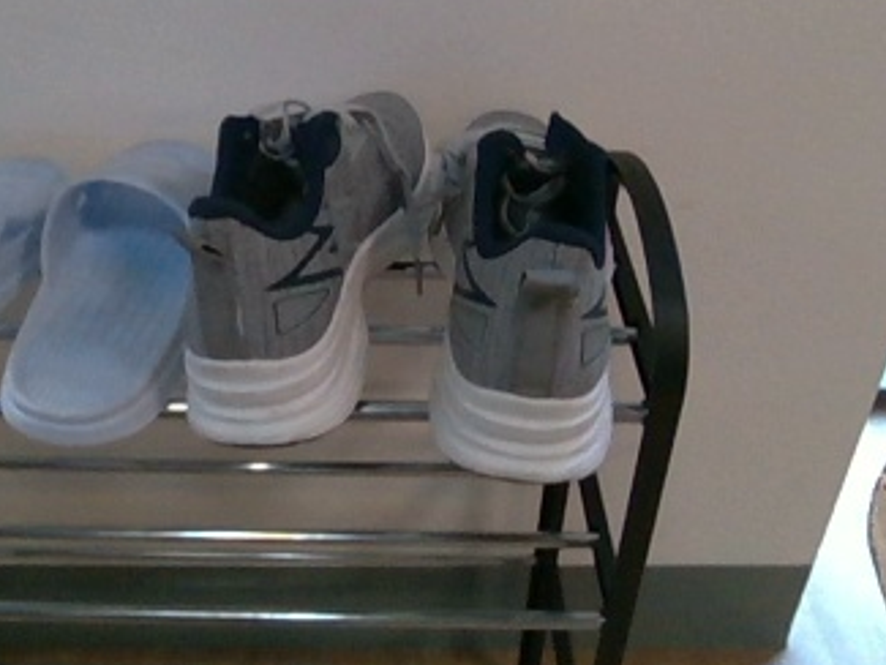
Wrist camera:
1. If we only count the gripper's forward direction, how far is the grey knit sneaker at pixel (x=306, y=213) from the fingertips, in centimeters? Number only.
31.1
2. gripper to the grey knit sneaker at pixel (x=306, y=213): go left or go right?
left
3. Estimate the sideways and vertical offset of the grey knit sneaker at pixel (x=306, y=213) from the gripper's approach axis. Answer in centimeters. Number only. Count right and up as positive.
-1.9, -14.2
